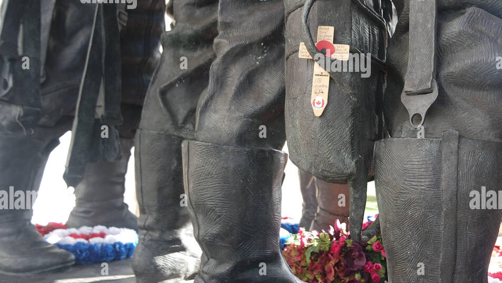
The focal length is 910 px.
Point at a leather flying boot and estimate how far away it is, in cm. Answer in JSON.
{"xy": [161, 214], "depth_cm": 255.9}
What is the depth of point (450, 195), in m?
1.821
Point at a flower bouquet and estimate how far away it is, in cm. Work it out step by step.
Pixel: (336, 260)
Edge pixels: (283, 250), (385, 267)
Span in pixels = sqrt((385 - 283)^2 + (267 - 250)^2) = 103 px
Actual span ≈ 30.3 cm
Depth = focal length * actual span / span in pixels = 910 * 30.3 / 103 = 267.7 cm
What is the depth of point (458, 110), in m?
1.870
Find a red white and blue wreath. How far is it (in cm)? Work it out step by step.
Pixel: (91, 242)
Edge pixels: (38, 232), (135, 247)
Span in pixels = sqrt((135 - 38)^2 + (247 - 232)^2) = 98 px
Actual span ≈ 33.8 cm
Depth = focal length * actual span / span in pixels = 910 * 33.8 / 98 = 313.9 cm
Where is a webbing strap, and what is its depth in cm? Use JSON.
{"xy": [102, 52], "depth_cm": 279.8}
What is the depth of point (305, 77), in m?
1.958
